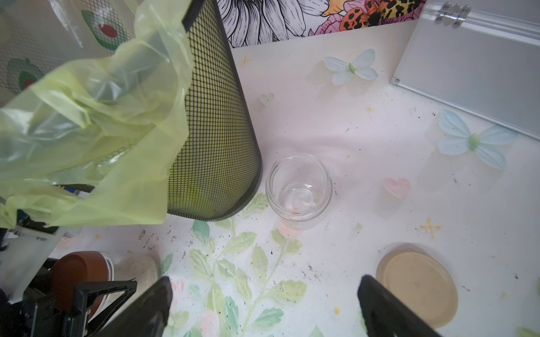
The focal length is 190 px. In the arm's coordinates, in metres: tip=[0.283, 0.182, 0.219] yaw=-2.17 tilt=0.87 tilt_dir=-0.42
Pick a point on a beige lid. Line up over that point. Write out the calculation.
Beige lid: at (415, 277)
Going straight down, the gripper lands at: (295, 266)
Gap right in the picture ≈ 0.154 m
Gap up in the picture ≈ -0.011 m
Picture right, in the arm's axes = (cos(yaw), sin(yaw)) = (cos(-2.17), sin(-2.17)) = (-0.564, -0.826)
Picture up, in the arm's axes = (-sin(yaw), cos(yaw)) = (0.826, -0.564)
Move = gap right × picture right + gap up × picture up = 0.154 × (-0.564, -0.826) + (-0.011) × (0.826, -0.564) = (-0.096, -0.121) m
Goal = tip + move = (0.283, 0.182) + (-0.096, -0.121) = (0.187, 0.061) m
Length of the move = √((-0.096)² + (-0.121)²) = 0.154 m
Already lined up (within 0.02 m)? 0.154 ≥ 0.02, so no
